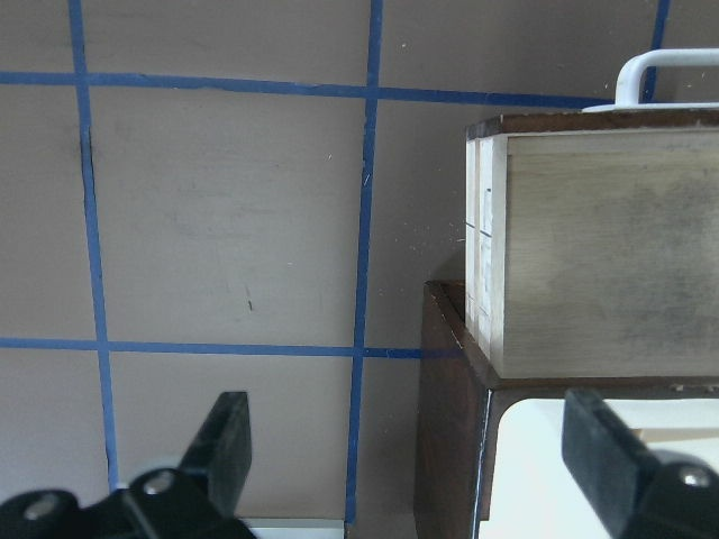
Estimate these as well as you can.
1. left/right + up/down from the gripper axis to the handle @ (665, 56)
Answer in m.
0.151 to the right and 0.127 up
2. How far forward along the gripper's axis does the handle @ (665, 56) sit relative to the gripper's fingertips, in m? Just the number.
0.166
